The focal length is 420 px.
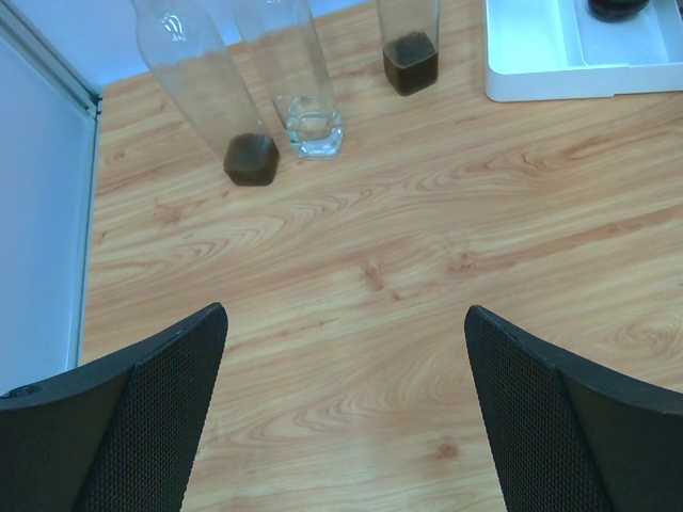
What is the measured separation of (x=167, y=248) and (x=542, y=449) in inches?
18.36

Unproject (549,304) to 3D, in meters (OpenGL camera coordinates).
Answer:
(0.181, -0.041, -0.374)

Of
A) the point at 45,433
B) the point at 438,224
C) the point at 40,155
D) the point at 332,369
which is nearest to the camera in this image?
the point at 45,433

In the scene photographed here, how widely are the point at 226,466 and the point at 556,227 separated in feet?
1.246

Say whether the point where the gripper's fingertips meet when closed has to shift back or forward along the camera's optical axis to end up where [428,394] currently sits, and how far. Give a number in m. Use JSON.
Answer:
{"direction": "forward", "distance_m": 0.213}

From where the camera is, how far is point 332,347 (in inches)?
15.56

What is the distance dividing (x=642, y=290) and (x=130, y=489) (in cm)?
41.4

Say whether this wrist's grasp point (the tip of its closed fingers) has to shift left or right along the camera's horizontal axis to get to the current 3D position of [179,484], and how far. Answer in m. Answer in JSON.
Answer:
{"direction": "left", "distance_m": 0.043}

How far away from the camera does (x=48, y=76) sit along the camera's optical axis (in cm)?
58.4

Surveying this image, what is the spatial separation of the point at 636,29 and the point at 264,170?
0.461m

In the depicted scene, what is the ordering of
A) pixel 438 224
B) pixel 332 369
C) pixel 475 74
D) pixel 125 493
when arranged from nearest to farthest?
pixel 125 493
pixel 332 369
pixel 438 224
pixel 475 74

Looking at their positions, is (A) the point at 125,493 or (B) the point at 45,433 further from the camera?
(A) the point at 125,493

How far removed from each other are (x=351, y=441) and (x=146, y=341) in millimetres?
291

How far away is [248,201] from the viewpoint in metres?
0.486

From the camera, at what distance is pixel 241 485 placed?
359 millimetres

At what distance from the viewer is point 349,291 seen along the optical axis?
0.415 meters

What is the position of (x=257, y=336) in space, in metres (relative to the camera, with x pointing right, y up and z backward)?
(-0.090, -0.077, -0.414)

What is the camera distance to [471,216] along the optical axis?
42.5 cm

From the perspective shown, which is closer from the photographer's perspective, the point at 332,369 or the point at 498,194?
the point at 332,369

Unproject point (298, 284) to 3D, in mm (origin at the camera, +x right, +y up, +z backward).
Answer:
(-52, -26, -429)

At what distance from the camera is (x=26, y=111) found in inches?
20.93

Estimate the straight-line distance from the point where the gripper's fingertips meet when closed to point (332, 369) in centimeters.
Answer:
25.1

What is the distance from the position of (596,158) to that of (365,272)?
10.45 inches

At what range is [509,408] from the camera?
0.109m

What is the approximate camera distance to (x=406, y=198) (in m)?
0.447

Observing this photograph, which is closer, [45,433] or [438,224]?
[45,433]

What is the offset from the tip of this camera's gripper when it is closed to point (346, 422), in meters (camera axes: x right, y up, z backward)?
(-0.001, -0.123, -0.215)
